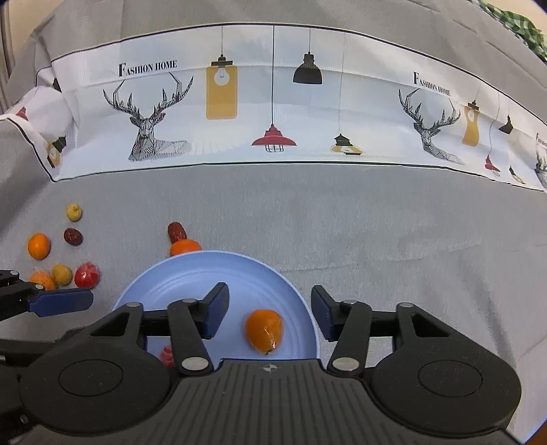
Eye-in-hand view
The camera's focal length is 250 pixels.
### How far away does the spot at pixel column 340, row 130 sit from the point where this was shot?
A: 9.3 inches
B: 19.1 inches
B

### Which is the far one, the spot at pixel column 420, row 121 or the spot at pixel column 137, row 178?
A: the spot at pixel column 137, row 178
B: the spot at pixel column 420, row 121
B

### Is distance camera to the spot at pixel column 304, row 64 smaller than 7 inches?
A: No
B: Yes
A

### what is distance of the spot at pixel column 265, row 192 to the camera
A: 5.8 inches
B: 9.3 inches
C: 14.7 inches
C

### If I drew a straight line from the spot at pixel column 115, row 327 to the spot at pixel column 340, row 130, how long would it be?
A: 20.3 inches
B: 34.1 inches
A

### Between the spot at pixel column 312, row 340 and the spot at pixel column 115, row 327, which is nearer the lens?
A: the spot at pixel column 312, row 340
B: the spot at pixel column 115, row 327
B

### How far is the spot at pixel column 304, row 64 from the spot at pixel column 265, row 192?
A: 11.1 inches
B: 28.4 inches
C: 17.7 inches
A

